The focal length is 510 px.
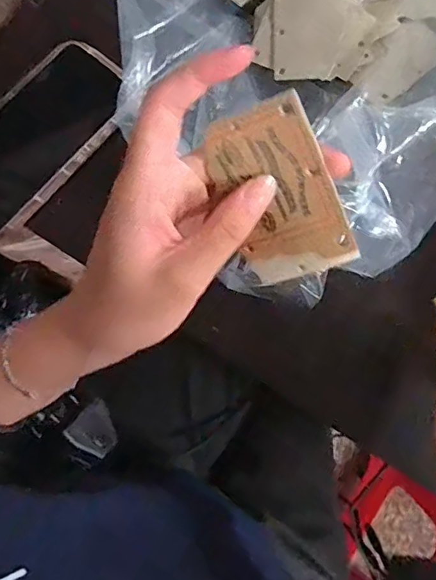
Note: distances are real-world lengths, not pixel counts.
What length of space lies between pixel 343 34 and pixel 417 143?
0.121 meters

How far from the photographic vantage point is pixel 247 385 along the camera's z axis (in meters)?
0.503

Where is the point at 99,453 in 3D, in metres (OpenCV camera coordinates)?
(-0.065, 0.089, 0.315)

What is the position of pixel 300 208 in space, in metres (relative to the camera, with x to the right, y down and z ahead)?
(0.038, -0.038, 0.231)

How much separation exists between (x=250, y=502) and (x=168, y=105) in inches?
15.76

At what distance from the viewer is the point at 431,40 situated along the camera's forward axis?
0.381 m

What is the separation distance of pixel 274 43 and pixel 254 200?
0.215 metres

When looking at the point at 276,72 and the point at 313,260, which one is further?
the point at 276,72

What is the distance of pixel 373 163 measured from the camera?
302 millimetres

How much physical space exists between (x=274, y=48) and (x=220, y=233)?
0.228m

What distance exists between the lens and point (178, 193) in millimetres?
227

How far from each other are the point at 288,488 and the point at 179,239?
35.8cm

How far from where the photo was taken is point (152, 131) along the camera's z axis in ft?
0.675

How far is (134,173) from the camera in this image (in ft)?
0.694

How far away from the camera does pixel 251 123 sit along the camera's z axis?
0.687ft

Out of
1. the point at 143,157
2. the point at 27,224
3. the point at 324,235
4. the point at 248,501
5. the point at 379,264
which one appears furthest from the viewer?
the point at 248,501

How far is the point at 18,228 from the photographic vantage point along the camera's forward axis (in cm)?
38.8

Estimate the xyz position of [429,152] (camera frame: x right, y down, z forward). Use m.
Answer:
(0.133, -0.087, 0.303)

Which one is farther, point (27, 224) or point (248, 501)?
point (248, 501)

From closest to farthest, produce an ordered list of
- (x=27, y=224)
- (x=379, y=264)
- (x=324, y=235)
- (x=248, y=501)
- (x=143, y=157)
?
(x=143, y=157)
(x=324, y=235)
(x=379, y=264)
(x=27, y=224)
(x=248, y=501)

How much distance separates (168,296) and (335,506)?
35.7 centimetres

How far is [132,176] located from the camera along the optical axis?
0.699 feet
